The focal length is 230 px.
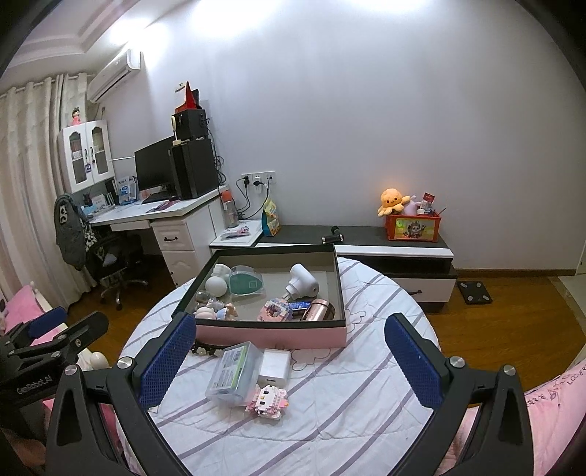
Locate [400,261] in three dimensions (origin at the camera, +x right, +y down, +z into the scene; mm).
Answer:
(619, 60, 1135)

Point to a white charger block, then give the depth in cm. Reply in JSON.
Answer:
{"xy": [274, 367], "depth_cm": 27.5}

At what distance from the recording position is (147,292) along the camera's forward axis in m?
1.681

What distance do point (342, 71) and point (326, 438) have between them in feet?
5.097

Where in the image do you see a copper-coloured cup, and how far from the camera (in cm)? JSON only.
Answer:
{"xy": [319, 311], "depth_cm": 32.8}

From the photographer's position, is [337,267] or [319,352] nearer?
[319,352]

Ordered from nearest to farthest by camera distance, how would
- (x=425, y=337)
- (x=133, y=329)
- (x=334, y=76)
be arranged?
(x=425, y=337) → (x=334, y=76) → (x=133, y=329)

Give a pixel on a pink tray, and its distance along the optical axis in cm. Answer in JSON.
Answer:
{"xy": [271, 335], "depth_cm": 31.1}

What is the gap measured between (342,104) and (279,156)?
20.91 inches

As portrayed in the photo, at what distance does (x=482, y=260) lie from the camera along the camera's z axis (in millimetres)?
1275

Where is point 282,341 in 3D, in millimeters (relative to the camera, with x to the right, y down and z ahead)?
(-9, 132, 314)

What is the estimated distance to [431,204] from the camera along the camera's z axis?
1.219m

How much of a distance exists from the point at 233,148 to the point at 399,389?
157.2cm

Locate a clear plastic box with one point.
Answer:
(234, 370)

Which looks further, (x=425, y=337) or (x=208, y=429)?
(x=425, y=337)

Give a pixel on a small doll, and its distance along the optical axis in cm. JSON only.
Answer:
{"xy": [216, 311], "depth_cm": 38.3}

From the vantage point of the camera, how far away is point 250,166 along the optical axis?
1455 mm

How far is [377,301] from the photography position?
1.257ft

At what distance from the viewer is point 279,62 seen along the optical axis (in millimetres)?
1054

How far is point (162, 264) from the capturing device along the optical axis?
2.077 meters

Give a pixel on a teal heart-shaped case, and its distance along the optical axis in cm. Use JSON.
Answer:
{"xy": [247, 283], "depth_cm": 43.3}

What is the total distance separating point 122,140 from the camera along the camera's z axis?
158.5 centimetres

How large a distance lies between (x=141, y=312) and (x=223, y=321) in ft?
5.250
